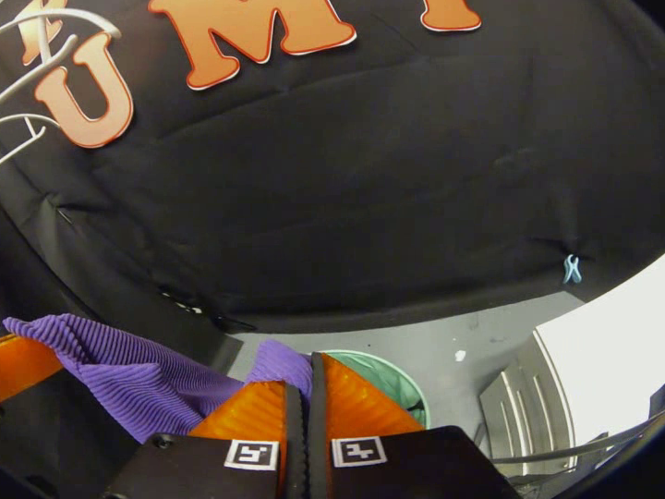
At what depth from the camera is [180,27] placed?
1.234 ft

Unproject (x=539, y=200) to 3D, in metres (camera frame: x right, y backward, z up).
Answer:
(0.682, -0.783, 0.162)

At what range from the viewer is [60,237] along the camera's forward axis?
645mm

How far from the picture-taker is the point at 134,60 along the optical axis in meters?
0.40

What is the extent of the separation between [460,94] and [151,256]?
41.47 inches

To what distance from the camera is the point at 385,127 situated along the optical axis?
0.62m

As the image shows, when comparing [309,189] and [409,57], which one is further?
[309,189]

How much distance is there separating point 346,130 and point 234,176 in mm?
295

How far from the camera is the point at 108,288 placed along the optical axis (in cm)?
75.7

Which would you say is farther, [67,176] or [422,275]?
[422,275]

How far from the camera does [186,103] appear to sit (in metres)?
0.51

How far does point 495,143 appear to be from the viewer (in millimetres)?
653

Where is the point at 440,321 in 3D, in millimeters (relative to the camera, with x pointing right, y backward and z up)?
(474, -1206, -355)

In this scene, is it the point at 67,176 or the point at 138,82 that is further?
the point at 67,176

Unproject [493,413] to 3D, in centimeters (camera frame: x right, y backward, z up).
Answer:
(51.9, -68.9, -58.1)

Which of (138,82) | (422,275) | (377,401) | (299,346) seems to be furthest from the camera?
(299,346)

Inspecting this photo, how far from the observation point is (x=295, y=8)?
0.40 metres

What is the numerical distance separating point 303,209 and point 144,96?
0.51m

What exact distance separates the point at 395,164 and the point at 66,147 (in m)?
0.90

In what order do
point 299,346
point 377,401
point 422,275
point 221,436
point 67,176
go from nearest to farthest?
point 221,436
point 377,401
point 67,176
point 422,275
point 299,346

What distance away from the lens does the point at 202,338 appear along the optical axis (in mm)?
1031

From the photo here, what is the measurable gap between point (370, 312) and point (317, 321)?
22.1cm

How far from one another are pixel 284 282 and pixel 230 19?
857mm
